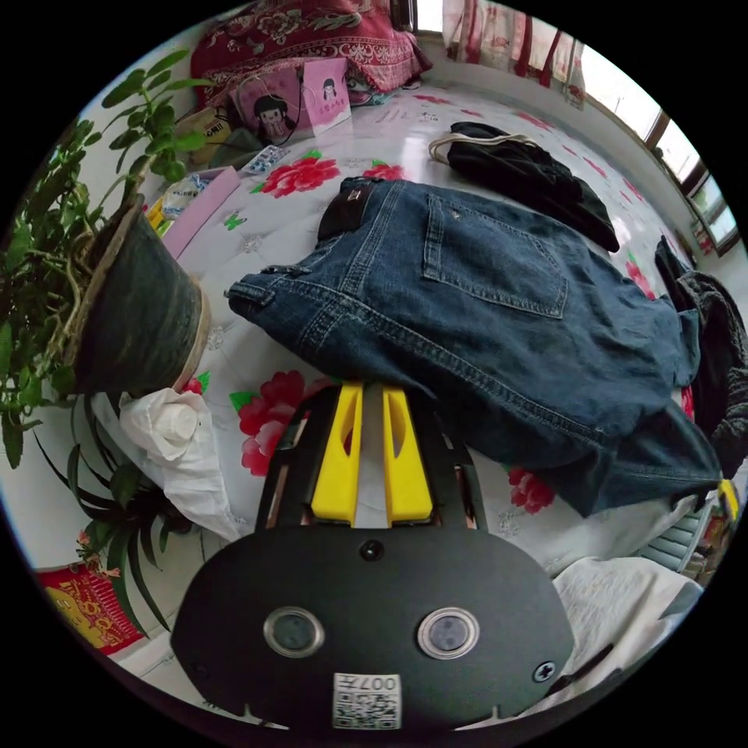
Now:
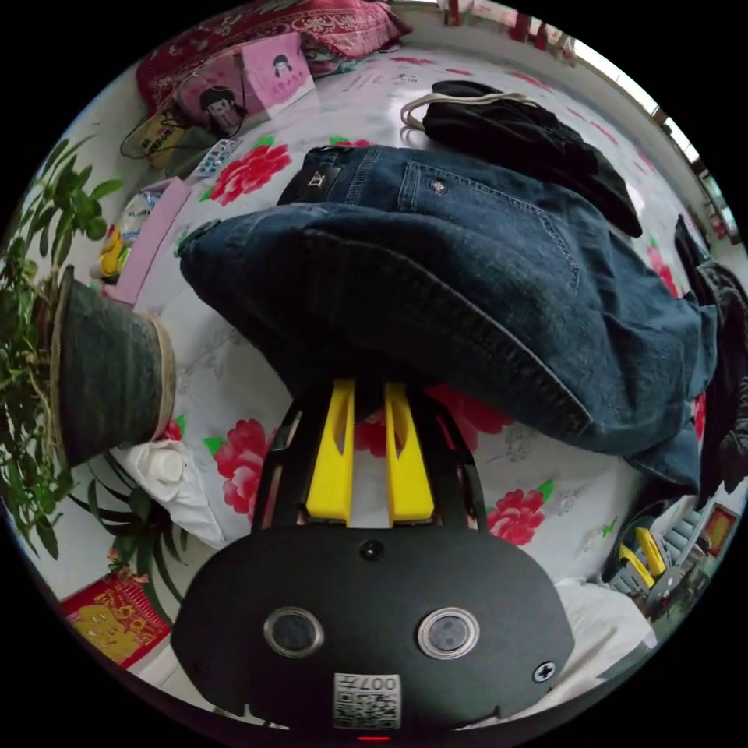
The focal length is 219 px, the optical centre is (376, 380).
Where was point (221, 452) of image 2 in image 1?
[249, 406]
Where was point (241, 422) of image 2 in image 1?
[279, 374]
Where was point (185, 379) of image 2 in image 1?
[220, 336]
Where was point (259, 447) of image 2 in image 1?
[294, 399]
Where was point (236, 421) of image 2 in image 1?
[273, 374]
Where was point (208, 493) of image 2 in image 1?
[221, 455]
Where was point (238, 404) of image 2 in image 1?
[278, 359]
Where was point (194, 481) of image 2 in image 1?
[207, 442]
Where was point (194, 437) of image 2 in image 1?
[217, 394]
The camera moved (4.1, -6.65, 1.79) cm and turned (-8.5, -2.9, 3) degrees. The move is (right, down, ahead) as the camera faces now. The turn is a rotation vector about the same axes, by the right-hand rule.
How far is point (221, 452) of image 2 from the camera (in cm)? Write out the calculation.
Same point in image 1: (249, 406)
Lens distortion: too large to triangulate
Depth by eye ≈ 17.4 cm
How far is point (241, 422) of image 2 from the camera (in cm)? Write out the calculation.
Same point in image 1: (279, 374)
Lens distortion: too large to triangulate
Depth by eye ≈ 17.2 cm
